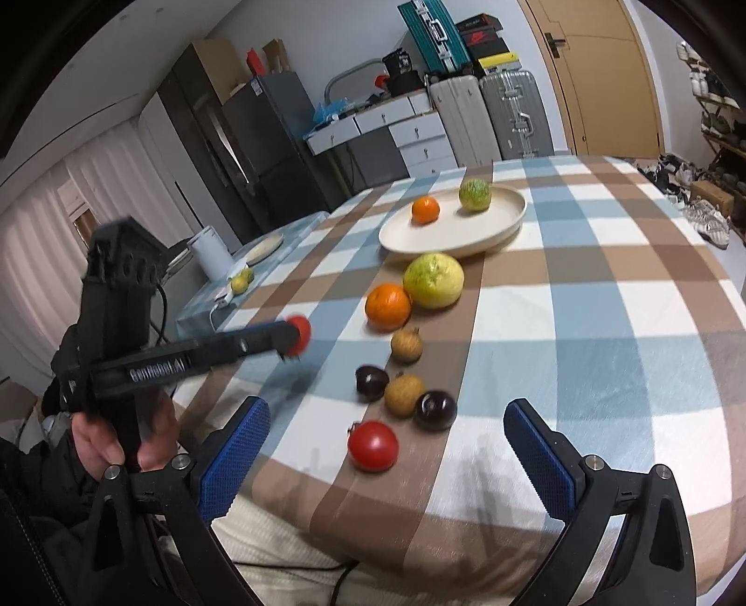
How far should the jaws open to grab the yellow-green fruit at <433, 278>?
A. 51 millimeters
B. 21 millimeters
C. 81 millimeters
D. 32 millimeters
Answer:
A. 51 millimeters
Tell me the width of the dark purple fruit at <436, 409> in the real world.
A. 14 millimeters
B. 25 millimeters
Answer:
B. 25 millimeters
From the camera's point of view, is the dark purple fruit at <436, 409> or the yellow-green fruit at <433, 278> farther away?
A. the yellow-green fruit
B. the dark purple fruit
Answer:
A. the yellow-green fruit
